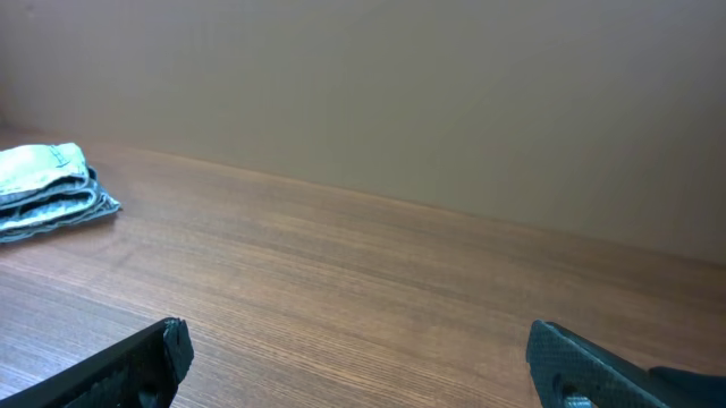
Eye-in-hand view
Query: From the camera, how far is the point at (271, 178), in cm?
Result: Estimated at 67.2 centimetres.
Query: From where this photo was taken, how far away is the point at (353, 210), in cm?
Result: 58.6 centimetres or so.
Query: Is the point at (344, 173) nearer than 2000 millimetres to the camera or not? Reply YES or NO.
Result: YES
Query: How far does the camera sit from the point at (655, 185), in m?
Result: The depth is 0.514 metres.
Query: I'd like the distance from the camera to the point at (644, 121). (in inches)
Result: About 19.1 inches from the camera.
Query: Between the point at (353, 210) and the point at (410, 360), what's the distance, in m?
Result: Somewhere around 0.296 metres.
